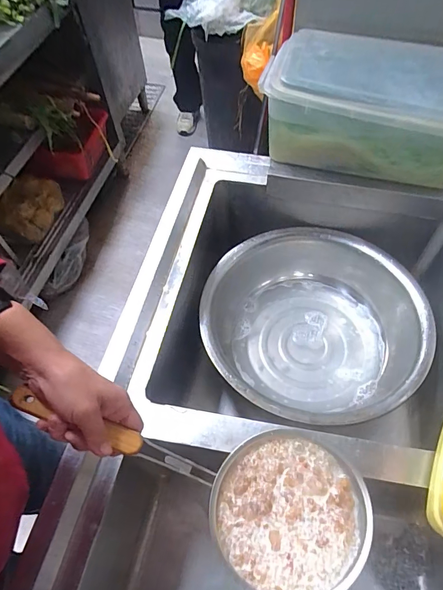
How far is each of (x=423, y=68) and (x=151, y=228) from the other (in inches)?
54.19

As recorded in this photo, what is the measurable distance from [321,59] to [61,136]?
1073mm

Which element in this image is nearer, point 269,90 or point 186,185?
point 269,90

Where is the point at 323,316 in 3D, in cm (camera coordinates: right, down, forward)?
(25.5, 5.6, 91.0)

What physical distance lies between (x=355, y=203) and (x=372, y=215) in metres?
0.051

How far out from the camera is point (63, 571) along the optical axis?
0.435 m

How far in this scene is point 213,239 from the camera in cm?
90.5

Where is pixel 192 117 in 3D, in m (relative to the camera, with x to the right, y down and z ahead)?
(-0.148, -0.981, 2.279)

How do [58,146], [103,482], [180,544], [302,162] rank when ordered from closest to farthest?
[103,482], [180,544], [302,162], [58,146]

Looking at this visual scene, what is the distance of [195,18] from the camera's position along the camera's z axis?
135.7 cm

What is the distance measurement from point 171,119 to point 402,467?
2.415 m

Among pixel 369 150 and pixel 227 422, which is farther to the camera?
pixel 369 150

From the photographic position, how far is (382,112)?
698mm

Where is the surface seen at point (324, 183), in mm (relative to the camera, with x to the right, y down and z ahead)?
(222, -231, 807)

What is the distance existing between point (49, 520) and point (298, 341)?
598 millimetres

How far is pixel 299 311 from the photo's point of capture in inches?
36.54

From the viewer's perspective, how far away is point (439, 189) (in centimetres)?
78.8

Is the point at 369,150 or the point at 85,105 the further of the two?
the point at 85,105

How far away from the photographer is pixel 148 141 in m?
2.278

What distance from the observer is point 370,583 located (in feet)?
1.966

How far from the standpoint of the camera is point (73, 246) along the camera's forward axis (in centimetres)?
167.0

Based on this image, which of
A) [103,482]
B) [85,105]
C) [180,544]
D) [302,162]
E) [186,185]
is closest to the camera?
[103,482]

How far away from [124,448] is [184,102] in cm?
220.9
